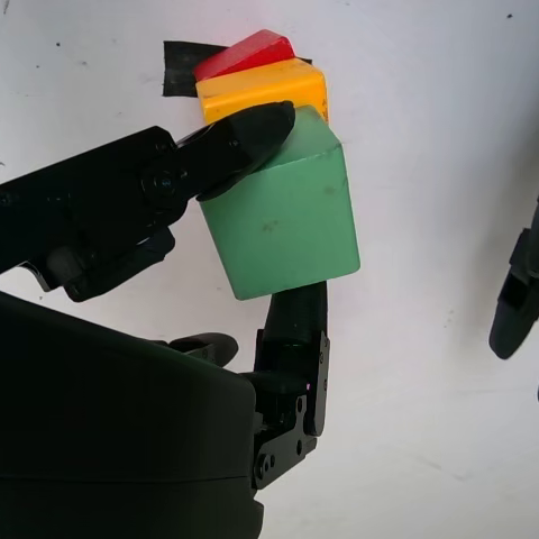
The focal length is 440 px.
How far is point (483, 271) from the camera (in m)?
0.345
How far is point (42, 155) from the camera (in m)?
0.271
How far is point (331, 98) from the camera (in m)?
0.266
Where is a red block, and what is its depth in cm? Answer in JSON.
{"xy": [266, 47], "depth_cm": 20.4}
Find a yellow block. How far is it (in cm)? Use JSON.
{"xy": [293, 81], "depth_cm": 17.0}
